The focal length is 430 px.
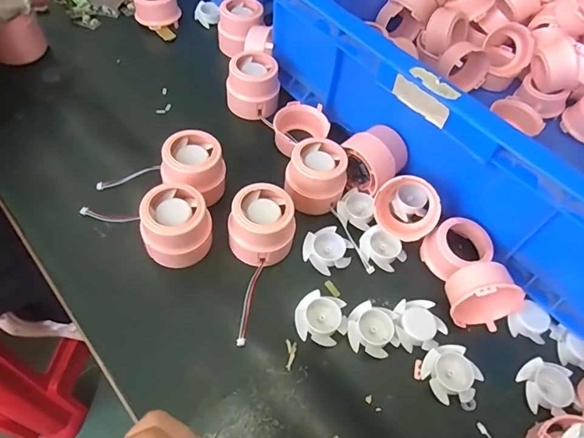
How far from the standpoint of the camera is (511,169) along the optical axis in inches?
11.99

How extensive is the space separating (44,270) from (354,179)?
269mm

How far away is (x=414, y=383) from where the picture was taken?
31.7 cm

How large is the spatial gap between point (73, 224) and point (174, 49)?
0.250 meters

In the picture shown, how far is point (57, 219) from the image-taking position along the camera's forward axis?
35.6 centimetres

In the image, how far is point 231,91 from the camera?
433 millimetres

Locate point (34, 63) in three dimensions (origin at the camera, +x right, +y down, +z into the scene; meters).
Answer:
(-0.275, -0.166, 0.459)

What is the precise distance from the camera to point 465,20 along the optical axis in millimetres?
476

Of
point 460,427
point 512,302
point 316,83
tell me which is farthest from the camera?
point 316,83

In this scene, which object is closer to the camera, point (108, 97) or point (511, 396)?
point (511, 396)

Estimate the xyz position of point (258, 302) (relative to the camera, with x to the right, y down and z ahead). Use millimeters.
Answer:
(-26, 65, 334)

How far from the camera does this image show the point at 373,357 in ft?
1.064

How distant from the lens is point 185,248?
0.326 m

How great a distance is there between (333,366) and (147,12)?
0.436 meters

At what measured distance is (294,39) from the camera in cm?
42.4

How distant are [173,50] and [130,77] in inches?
2.71

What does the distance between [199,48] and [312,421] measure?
413mm

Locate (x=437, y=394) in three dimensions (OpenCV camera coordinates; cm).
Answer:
(10.4, 12.6, 30.8)

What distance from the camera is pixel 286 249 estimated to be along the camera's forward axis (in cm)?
36.5

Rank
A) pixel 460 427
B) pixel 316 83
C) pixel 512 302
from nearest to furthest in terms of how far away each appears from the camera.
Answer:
pixel 460 427 → pixel 512 302 → pixel 316 83

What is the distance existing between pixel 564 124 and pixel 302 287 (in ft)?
1.141

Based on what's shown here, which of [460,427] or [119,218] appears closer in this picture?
[460,427]

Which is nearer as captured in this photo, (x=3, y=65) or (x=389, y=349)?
(x=389, y=349)
